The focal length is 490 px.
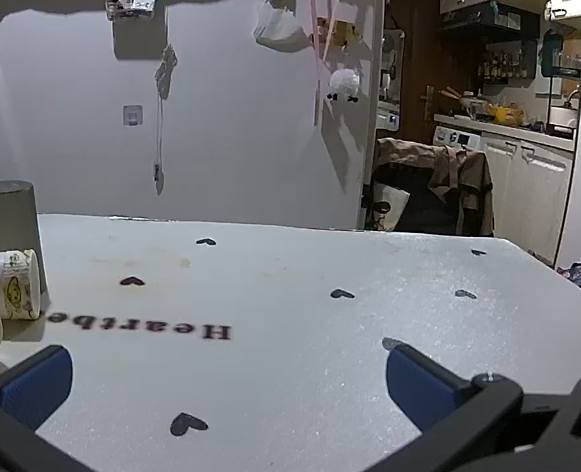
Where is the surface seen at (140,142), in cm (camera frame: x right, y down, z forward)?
(-42.8, -26.9, 132.9)

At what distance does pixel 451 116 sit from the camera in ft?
10.553

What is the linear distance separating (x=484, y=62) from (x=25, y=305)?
3.789 m

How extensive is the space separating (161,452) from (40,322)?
21.2 cm

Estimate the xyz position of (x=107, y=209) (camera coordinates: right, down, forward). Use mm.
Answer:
(-537, -79, 1361)

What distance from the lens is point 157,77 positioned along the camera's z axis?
128.2 centimetres

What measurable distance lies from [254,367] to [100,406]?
0.433ft

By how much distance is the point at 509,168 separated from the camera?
7.950 feet

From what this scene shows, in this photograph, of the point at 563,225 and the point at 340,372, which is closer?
the point at 340,372

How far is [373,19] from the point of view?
129.5 cm

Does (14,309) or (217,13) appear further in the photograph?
(217,13)

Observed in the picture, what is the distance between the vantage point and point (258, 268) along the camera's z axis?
0.610 metres

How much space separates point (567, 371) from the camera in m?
0.407

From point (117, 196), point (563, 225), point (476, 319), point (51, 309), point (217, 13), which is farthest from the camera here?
point (563, 225)

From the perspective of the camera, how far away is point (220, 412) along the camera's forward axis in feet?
1.077

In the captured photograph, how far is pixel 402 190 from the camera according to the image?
151.0cm

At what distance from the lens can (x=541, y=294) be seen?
595mm

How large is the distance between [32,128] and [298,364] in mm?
1230

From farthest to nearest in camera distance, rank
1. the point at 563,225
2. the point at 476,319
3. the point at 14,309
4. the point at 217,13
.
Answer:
the point at 563,225 > the point at 217,13 > the point at 476,319 > the point at 14,309

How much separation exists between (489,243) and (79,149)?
1.114 m

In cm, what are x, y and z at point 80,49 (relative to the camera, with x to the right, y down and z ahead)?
(-58.9, -53.8, 122.4)

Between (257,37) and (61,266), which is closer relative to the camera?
(61,266)

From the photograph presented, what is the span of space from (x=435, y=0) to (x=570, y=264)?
241.2 cm
